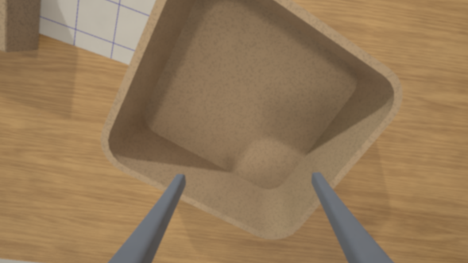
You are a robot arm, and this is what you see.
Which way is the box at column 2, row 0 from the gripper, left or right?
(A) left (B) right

A

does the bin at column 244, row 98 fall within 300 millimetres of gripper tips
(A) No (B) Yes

B

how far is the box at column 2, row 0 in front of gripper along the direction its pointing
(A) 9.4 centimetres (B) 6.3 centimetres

A

